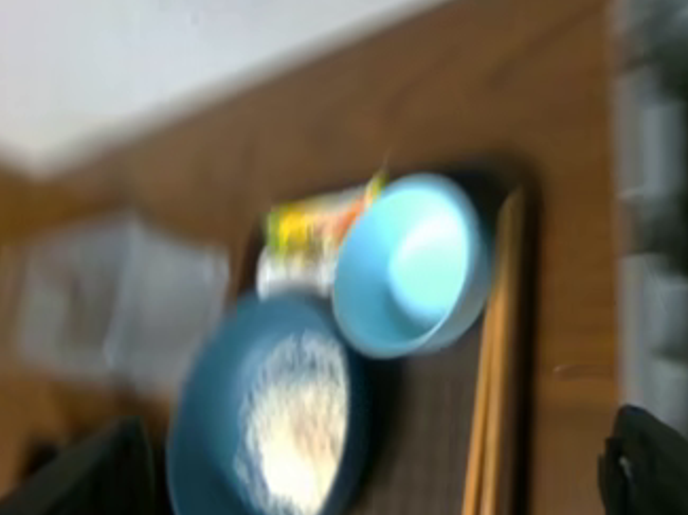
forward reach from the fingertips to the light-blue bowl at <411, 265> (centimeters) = 38.6
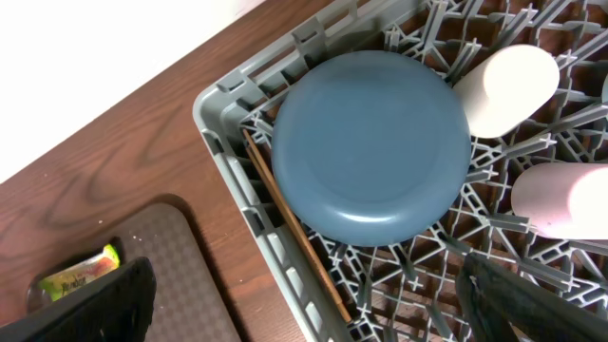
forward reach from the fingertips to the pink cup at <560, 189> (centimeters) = 15.1
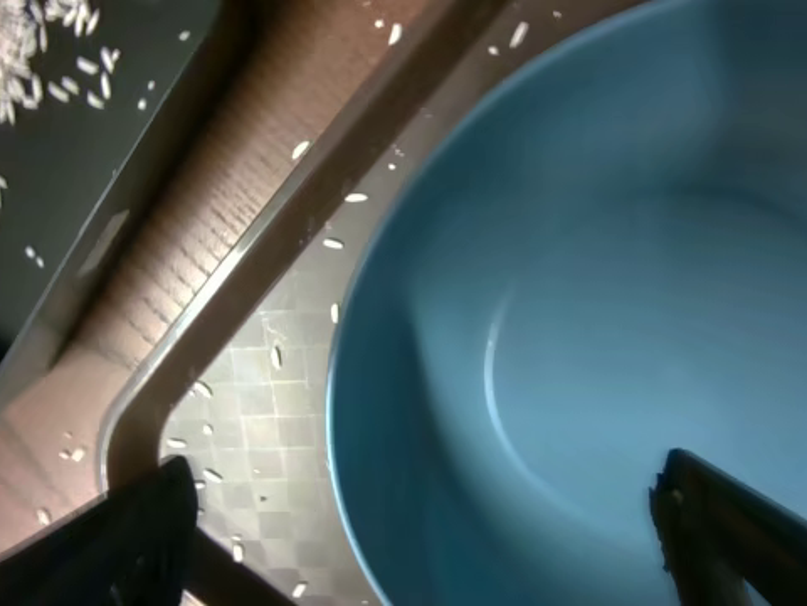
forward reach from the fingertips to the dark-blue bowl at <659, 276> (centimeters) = 8.6
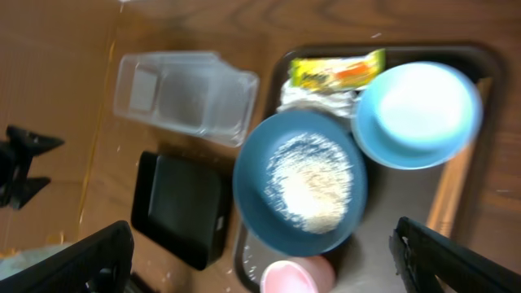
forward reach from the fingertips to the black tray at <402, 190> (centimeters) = 20.8
